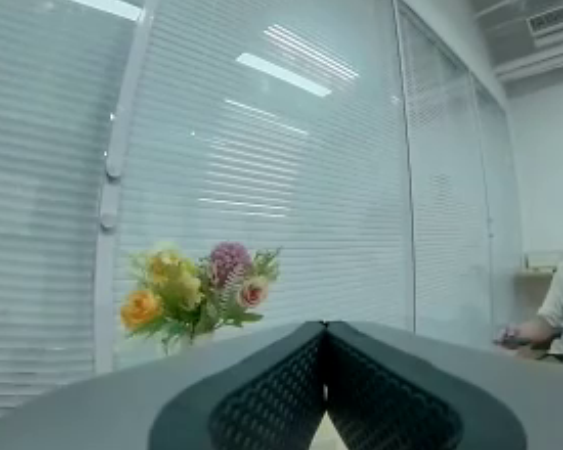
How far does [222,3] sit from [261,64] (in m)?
0.206

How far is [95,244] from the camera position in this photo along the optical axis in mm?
553

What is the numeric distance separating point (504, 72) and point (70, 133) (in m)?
3.699

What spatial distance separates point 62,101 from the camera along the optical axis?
512 millimetres

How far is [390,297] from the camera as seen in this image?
1102 mm

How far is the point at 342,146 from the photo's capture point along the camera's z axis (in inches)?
38.74

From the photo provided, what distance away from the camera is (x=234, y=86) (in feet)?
2.430

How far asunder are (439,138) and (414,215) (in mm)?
548

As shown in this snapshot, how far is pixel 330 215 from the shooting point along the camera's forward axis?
0.932 metres

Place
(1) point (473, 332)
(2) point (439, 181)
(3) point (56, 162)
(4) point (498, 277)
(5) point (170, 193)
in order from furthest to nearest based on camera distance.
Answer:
1. (4) point (498, 277)
2. (1) point (473, 332)
3. (2) point (439, 181)
4. (5) point (170, 193)
5. (3) point (56, 162)

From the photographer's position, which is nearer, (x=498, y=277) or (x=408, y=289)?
(x=408, y=289)

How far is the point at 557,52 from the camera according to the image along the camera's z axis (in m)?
1.969

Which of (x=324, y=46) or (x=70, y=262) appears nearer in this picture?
(x=70, y=262)

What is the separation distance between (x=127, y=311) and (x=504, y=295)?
8.514 feet

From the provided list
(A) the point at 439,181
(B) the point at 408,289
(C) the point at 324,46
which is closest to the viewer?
(C) the point at 324,46

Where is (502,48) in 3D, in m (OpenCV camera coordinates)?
(2.433, -1.915, 2.536)

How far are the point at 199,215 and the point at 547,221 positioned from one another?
130.24 inches

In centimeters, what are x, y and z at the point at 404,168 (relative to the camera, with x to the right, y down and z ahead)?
(51.6, -23.0, 121.5)

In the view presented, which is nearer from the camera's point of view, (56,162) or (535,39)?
(56,162)

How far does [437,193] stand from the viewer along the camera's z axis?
4.533 feet

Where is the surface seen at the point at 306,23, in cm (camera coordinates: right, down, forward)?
(7.0, -68.0, 90.5)

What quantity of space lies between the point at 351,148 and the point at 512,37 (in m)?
3.235

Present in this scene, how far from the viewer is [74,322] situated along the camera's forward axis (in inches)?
20.90
